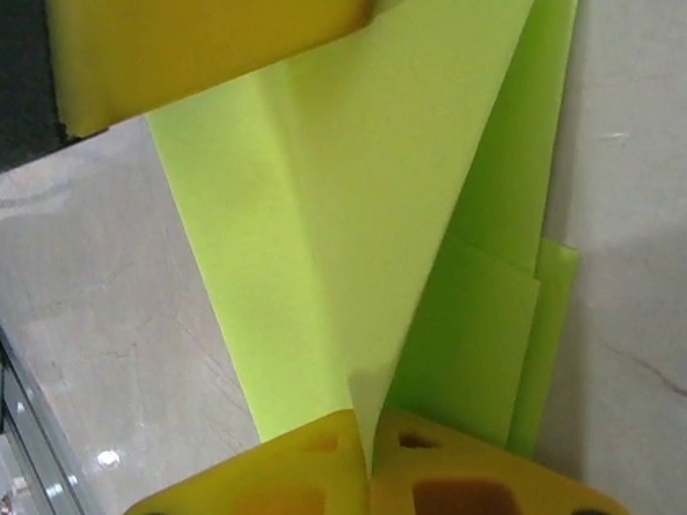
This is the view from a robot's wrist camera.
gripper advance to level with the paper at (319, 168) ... 0.020 m
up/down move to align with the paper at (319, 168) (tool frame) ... 0.035 m up
